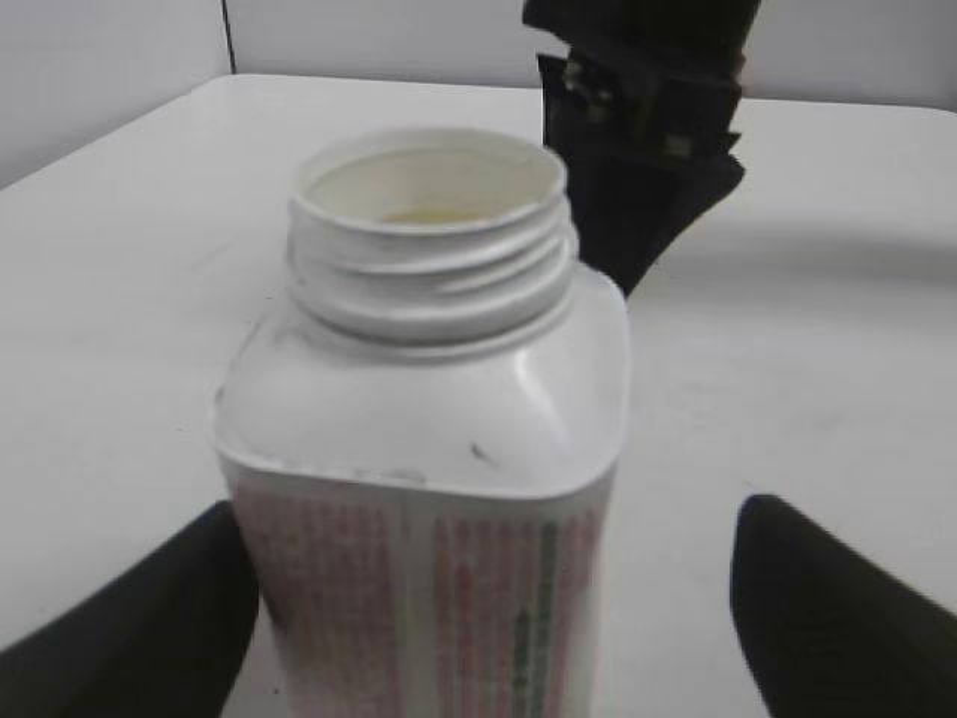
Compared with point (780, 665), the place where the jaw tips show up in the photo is higher.
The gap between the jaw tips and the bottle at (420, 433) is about 0.04m.
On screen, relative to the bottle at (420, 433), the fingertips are lower.
